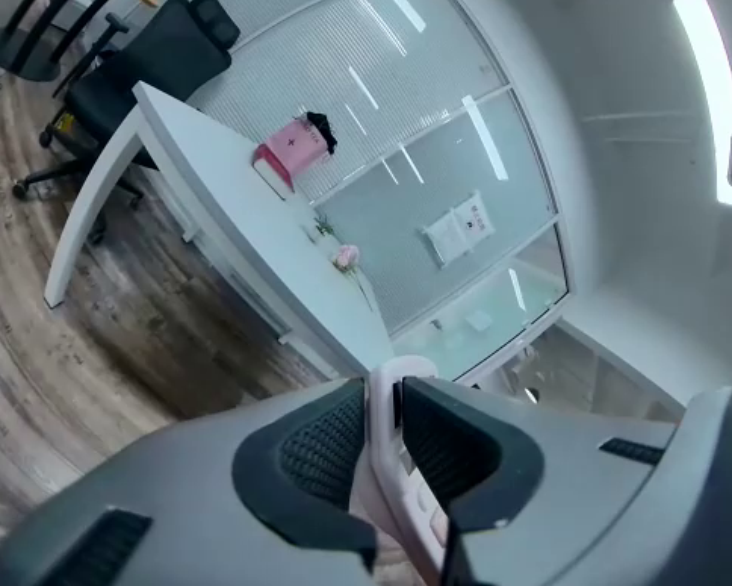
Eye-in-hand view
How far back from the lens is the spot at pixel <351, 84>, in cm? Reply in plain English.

The camera is separated from the spot at pixel <351, 84> by 103.4 cm.

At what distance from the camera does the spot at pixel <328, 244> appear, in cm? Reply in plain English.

The spot at pixel <328, 244> lies at roughly 107.9 cm from the camera.

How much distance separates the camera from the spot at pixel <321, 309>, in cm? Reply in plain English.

The spot at pixel <321, 309> is at a depth of 51.1 cm.

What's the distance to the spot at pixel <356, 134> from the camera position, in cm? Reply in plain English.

In this image, the depth of the spot at pixel <356, 134> is roughly 117.1 cm.

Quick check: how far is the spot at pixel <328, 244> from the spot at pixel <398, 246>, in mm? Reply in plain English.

In the real scene, the spot at pixel <328, 244> and the spot at pixel <398, 246> are separated by 592 mm, point to point.

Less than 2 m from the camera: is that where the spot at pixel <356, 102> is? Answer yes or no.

yes

